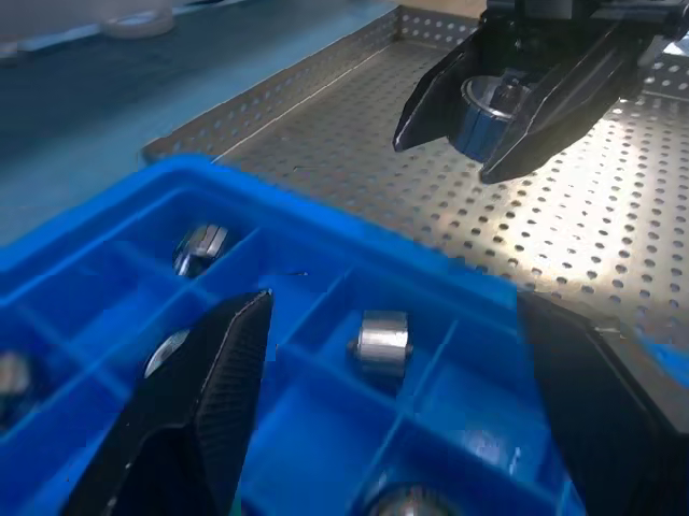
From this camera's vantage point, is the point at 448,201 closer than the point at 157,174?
No

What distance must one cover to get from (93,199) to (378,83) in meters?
0.330

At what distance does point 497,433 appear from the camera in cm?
17.5

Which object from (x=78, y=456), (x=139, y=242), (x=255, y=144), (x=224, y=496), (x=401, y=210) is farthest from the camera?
(x=255, y=144)

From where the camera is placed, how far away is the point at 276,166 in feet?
1.125

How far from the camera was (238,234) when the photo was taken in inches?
9.48

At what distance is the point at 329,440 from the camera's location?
17.4 cm

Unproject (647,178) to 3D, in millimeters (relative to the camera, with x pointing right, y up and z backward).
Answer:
(229, 65, -312)

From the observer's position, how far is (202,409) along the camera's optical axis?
2.50 inches

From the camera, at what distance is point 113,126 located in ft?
1.285

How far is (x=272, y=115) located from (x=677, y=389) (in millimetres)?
385

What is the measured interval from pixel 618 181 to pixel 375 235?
23.1 centimetres

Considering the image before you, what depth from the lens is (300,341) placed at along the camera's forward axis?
0.190 m

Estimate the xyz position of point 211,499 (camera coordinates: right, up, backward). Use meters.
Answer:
(-0.020, -0.037, -0.066)

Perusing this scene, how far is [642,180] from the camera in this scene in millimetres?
311

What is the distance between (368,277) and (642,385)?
5.77 inches

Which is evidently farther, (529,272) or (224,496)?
(529,272)

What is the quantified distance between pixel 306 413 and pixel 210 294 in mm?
71

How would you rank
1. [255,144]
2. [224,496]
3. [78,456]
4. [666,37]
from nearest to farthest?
[224,496] → [666,37] → [78,456] → [255,144]

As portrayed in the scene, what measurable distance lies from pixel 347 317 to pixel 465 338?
0.059 meters

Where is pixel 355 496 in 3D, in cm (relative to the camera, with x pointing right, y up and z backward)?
(0.4, -7.7, -14.0)

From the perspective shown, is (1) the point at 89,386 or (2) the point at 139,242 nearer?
(1) the point at 89,386

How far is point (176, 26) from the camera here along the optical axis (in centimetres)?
59.1
